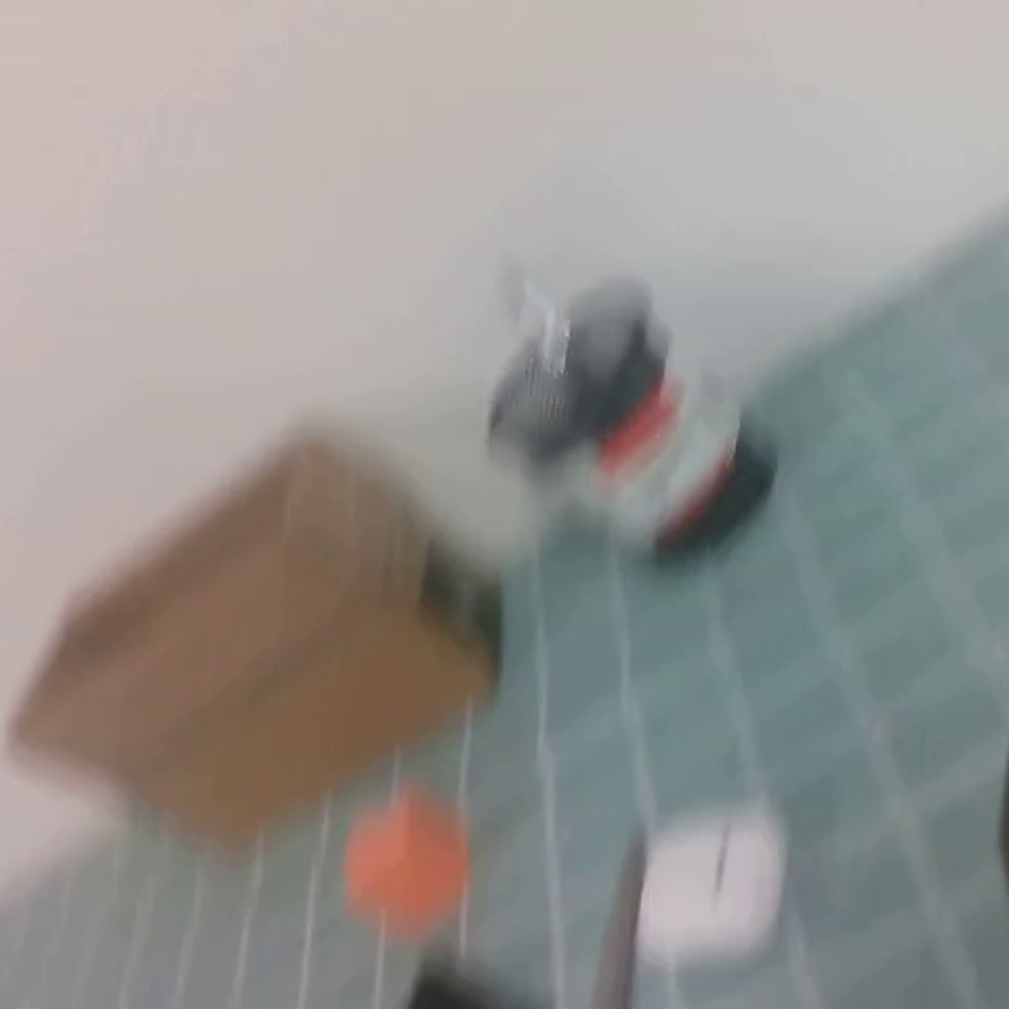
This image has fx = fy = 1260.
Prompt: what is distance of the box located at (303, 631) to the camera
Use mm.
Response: about 566mm

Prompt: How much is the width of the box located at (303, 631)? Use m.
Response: about 0.191m

